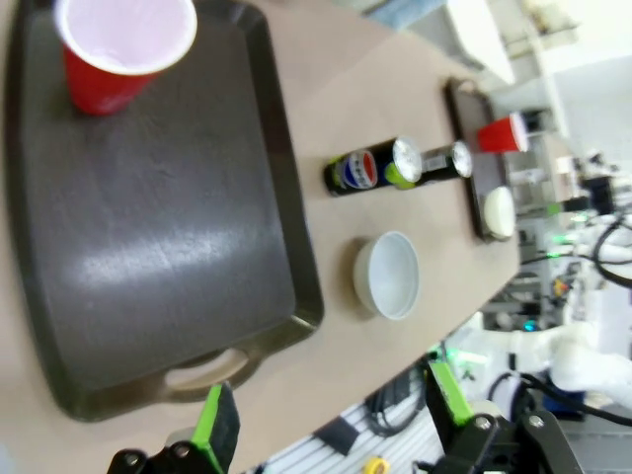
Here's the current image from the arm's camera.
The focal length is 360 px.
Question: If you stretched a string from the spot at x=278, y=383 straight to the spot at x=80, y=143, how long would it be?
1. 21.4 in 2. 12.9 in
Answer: 2

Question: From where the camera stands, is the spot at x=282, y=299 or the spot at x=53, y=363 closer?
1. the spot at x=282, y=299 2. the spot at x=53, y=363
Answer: 2

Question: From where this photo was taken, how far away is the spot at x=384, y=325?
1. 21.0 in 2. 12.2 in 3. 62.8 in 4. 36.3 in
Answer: 1

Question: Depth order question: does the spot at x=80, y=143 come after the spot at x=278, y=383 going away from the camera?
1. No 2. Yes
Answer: 1

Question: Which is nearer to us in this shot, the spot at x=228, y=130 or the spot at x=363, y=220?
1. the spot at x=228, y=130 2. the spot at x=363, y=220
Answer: 1

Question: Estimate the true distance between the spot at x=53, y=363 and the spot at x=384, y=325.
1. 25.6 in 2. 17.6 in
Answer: 2

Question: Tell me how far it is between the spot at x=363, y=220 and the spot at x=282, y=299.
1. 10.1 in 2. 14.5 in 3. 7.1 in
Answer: 3

